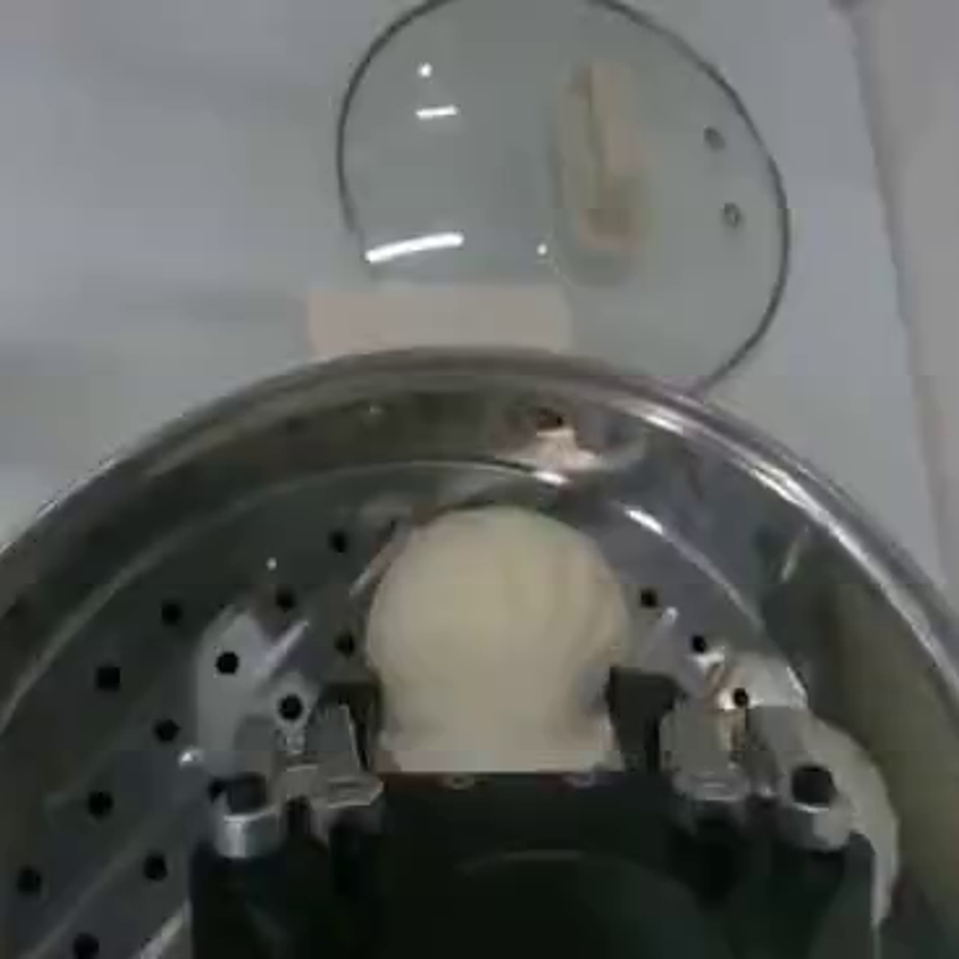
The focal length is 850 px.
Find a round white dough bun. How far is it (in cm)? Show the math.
Position in the image: (501, 621)
Opposite edges: (368, 639), (629, 639)
Size in the image = 629 - 368 = 261 px
Physical size ≈ 6.5 cm
Depth = focal length · physical size / size in the image = 850 · 6.5 / 261 = 21.2 cm
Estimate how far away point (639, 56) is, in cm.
56.0
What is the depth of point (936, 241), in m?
0.543
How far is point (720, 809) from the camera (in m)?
0.128
